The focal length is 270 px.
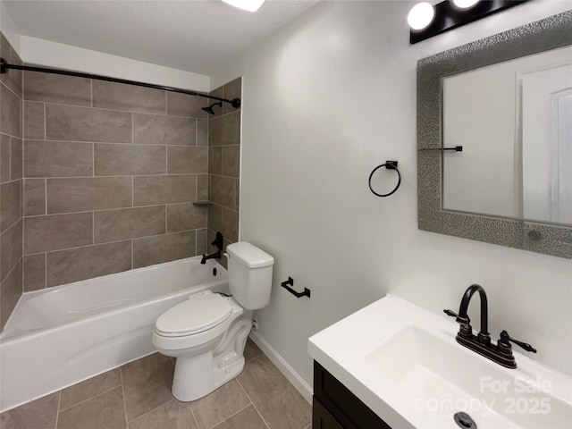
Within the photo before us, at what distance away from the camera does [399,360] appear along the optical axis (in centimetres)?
95

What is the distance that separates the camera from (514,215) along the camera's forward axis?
87cm

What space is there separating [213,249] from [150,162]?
1.11 metres

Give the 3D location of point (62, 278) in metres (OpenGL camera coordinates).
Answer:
(-1.93, -0.55, -2.32)

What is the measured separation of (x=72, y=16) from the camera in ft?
5.72

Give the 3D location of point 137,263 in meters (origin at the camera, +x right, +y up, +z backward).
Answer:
(-1.46, -0.48, -2.64)

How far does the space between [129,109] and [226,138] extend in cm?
91

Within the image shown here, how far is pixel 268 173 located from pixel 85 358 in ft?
5.92

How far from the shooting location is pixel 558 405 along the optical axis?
0.70m

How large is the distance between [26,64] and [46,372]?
2226 millimetres

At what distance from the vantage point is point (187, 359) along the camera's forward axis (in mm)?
1705

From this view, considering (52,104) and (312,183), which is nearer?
(312,183)

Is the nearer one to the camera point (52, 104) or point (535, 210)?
point (535, 210)

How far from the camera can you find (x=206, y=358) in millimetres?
1764

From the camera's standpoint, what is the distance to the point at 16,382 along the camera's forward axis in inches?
64.0

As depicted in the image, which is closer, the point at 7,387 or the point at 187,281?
the point at 7,387

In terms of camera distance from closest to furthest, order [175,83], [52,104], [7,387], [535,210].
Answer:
[535,210] < [7,387] < [52,104] < [175,83]

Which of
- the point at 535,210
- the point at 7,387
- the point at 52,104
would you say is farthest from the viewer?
the point at 52,104

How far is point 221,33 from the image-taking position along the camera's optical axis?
1.92 metres

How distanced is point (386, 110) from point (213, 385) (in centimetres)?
195

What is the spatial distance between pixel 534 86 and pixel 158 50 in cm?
249

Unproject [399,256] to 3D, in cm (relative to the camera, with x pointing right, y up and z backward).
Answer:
(51, -19, -120)

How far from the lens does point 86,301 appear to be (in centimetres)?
239
